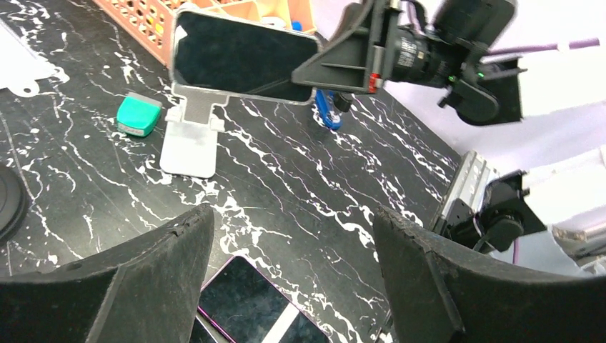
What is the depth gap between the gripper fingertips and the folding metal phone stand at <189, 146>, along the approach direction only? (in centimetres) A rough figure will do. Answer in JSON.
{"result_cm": 20}
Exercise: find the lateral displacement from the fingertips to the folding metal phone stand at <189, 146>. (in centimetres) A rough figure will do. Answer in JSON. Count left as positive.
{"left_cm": 14}
